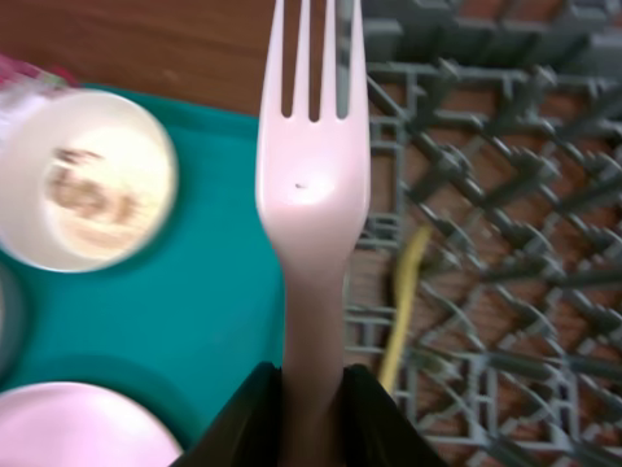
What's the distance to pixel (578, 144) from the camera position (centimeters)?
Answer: 30.7 cm.
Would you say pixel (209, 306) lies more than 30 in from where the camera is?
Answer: No.
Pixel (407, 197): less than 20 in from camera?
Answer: Yes.
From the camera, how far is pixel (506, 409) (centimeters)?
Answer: 27.3 cm.
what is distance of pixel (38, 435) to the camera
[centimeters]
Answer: 27.4 cm.
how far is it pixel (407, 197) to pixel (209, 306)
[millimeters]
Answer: 159 mm.
